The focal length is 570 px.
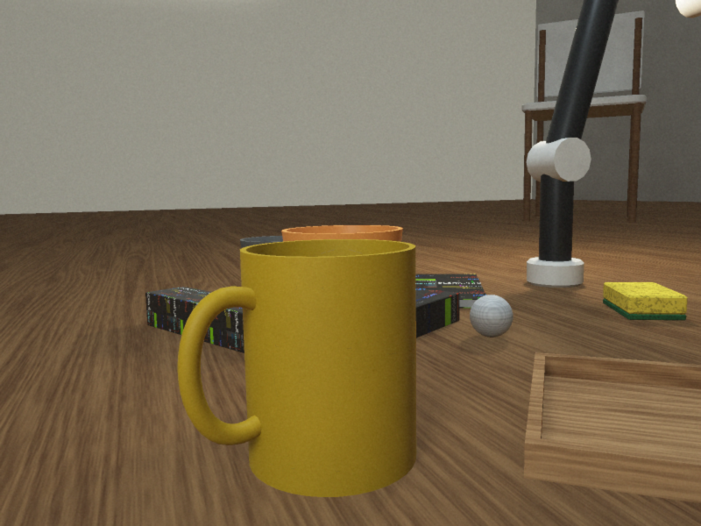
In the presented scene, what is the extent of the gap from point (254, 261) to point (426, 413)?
164 millimetres

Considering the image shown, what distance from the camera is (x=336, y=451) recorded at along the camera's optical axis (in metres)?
0.262

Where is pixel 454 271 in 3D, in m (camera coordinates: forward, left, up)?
(0.966, -0.176, -0.014)

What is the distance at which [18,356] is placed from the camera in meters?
0.505

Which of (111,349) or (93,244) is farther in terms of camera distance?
(93,244)

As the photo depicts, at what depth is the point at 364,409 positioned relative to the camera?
0.263 meters

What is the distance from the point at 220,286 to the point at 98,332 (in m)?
0.282

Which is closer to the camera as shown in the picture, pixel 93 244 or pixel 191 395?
pixel 191 395

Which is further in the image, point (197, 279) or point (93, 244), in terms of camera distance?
point (93, 244)

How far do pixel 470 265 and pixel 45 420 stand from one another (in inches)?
31.40

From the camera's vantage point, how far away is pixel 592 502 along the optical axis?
256 mm

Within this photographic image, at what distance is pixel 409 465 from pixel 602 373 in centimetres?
19.1

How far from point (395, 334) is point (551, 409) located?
0.147 meters

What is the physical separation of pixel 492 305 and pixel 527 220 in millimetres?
1858

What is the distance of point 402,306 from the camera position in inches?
10.69

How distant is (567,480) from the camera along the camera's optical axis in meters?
0.272

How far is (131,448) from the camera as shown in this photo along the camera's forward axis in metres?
0.319

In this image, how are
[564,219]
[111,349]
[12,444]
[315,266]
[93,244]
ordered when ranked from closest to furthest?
1. [315,266]
2. [12,444]
3. [111,349]
4. [564,219]
5. [93,244]

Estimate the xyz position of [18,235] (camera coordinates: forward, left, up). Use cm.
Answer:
(202.0, 117.3, 9.8)

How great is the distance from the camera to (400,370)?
0.273m

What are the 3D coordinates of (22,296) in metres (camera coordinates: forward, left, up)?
(0.801, 0.460, -0.047)

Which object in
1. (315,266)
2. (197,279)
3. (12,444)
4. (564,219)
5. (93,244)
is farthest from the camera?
(93,244)

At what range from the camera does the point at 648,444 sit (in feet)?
1.001
